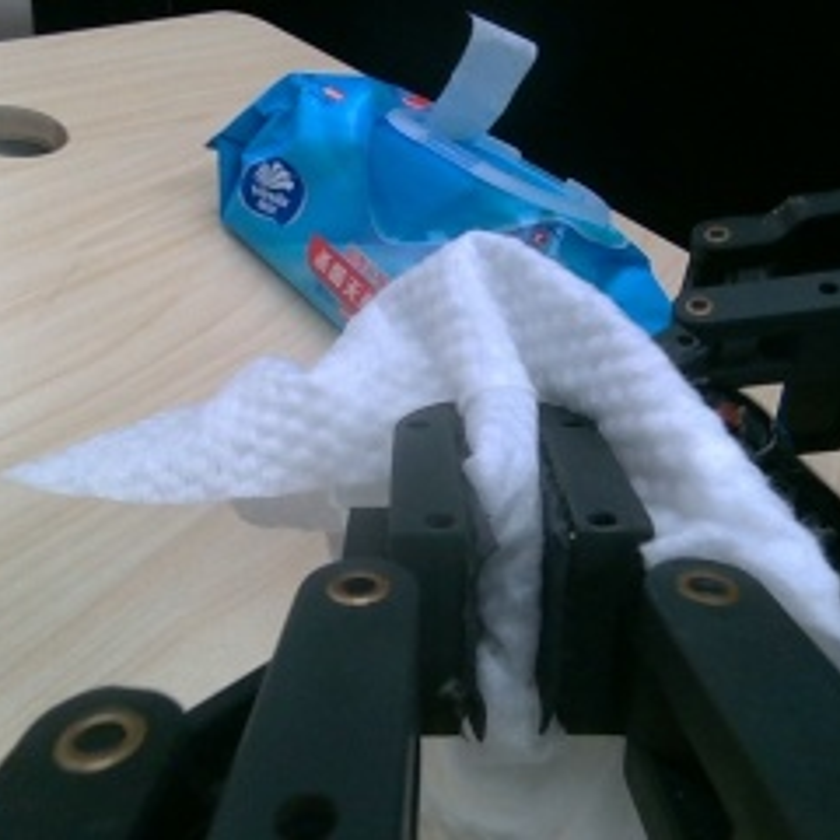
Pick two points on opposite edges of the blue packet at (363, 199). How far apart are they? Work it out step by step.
Real span ≈ 16.6 cm
Endpoints: (223, 195), (608, 208)
Span in pixels = √((608 - 223)² + (208 - 195)²) = 385 px
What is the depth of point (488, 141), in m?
0.328
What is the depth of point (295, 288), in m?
0.334
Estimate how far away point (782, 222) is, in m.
0.152
